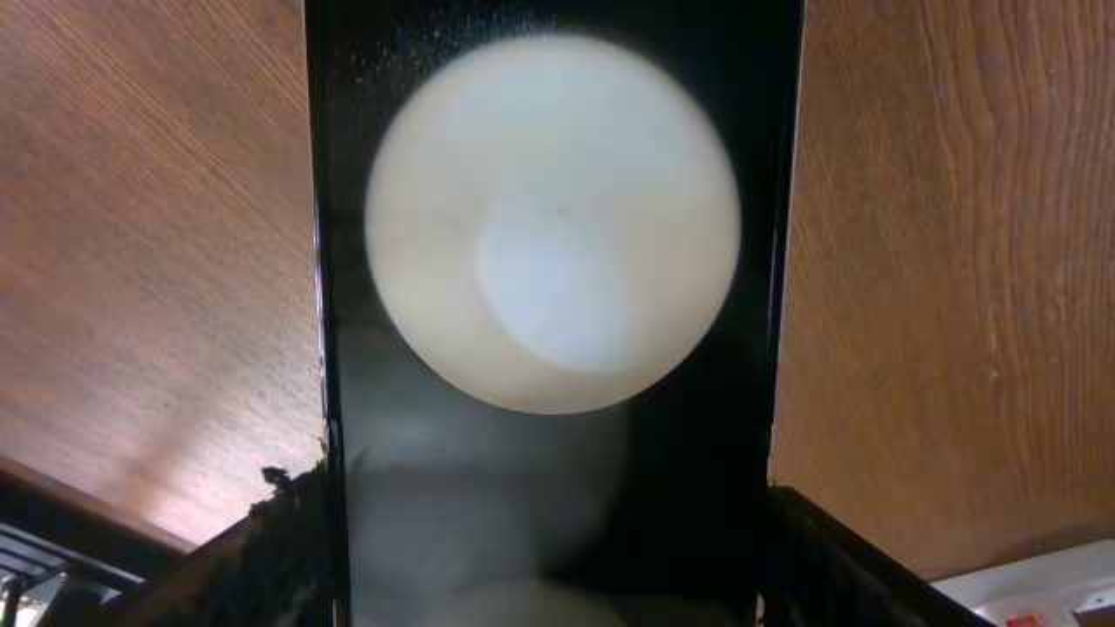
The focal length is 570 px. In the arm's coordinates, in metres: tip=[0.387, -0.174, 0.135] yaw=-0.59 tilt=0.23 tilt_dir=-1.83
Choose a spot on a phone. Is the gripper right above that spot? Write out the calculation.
Phone: at (586, 507)
Going straight down, the gripper lands at: (552, 514)
Gap right in the image: about 0.005 m
Gap up in the image: about 0.005 m
Image right, in the arm's axes = (cos(yaw), sin(yaw)) = (cos(-0.59), sin(-0.59)) = (0.831, -0.556)
Image up, in the arm's axes = (-sin(yaw), cos(yaw)) = (0.556, 0.831)
Move = gap right * image right + gap up * image up = 0.005 * (0.831, -0.556) + 0.005 * (0.556, 0.831) = (0.007, 0.001) m
Goal = tip + move = (0.387, -0.174) + (0.007, 0.001) = (0.394, -0.173) m
Distance to move = sqrt(0.007^2 + 0.001^2) = 0.007 m
Lined up (within 0.02 m)? 0.007 < 0.02, so yes
